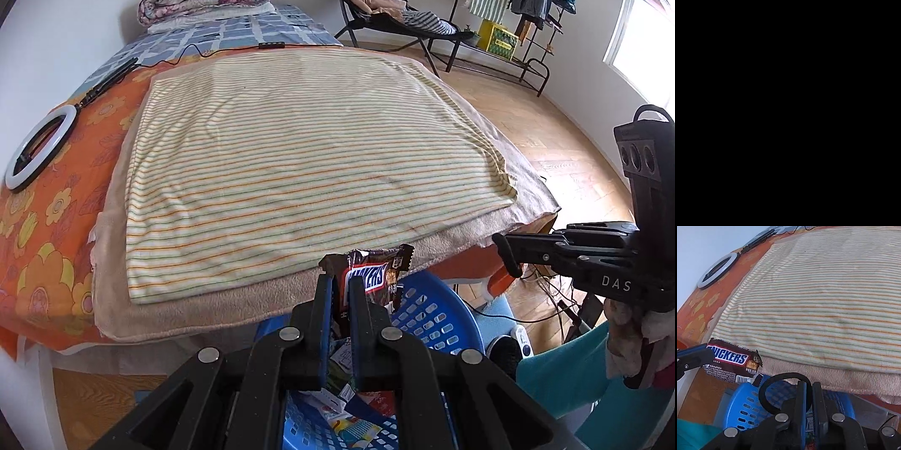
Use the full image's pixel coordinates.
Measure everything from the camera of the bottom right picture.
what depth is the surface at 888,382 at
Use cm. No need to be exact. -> Approximately 16 centimeters
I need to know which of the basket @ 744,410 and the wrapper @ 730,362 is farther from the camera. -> The basket
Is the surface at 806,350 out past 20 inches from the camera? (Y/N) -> N
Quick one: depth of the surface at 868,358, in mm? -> Approximately 187 millimeters
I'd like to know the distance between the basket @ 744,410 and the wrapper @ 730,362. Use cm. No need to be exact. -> Approximately 20 centimeters
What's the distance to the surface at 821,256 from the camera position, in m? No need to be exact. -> Approximately 0.37 meters
